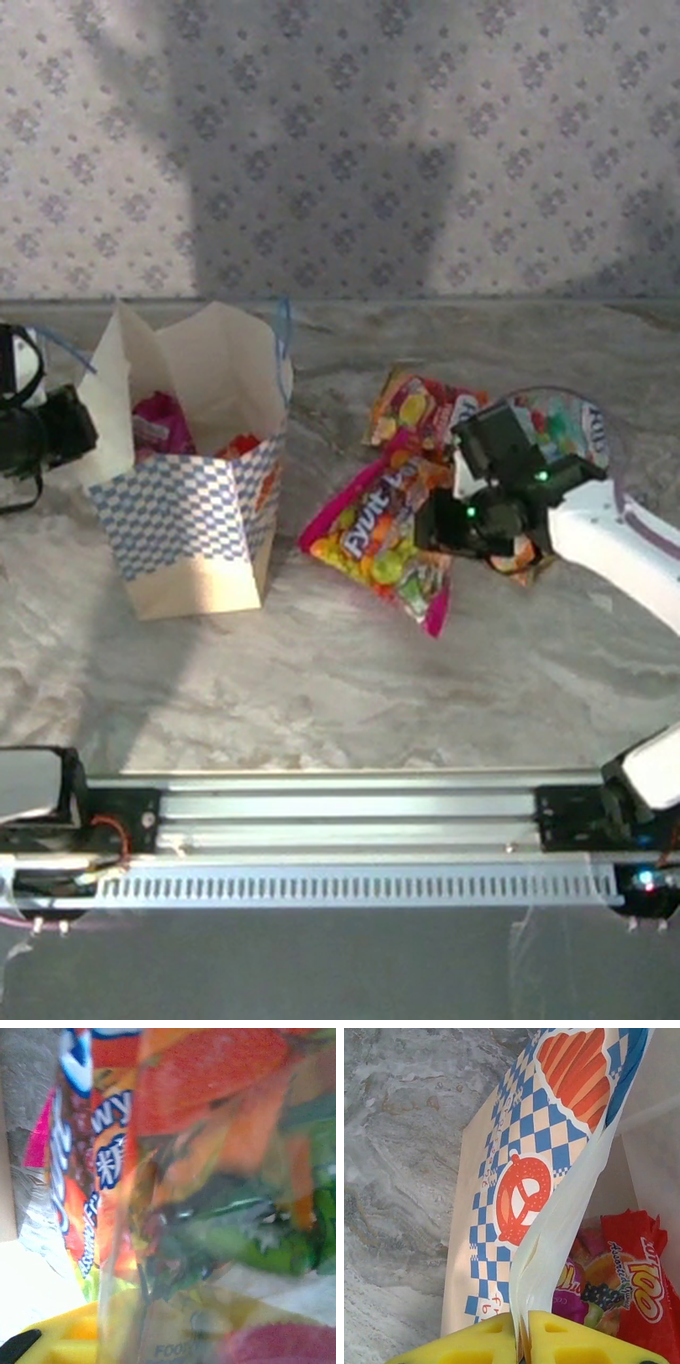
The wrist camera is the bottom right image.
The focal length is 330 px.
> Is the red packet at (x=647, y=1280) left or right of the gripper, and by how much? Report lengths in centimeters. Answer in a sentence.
For the fingers to line up with the red packet at (x=647, y=1280), the hand should shift 9.6 centimeters to the right.
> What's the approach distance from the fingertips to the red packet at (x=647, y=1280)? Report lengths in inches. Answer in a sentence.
Along where the gripper points, the separation between its tips and the red packet at (x=647, y=1280) is 5.2 inches.
